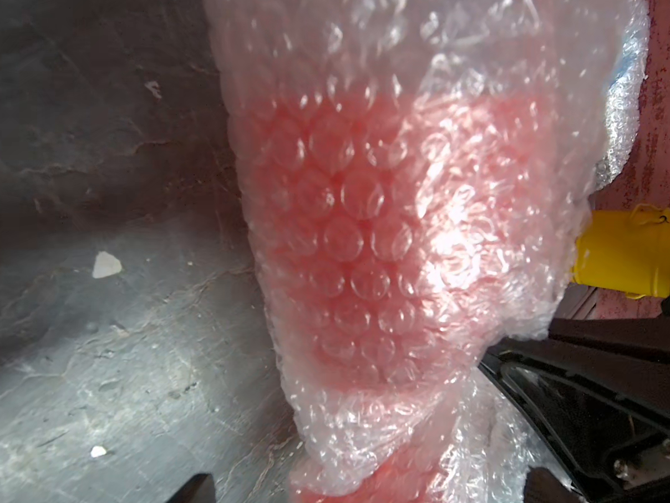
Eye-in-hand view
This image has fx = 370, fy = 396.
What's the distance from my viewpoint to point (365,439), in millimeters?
123 millimeters

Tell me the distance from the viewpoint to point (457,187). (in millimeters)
88 millimeters

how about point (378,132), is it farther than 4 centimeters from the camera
yes

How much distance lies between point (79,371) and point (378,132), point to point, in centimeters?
12.4 centimeters

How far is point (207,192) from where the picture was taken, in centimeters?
15.4 centimeters

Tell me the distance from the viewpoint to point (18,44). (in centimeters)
11.6 centimeters

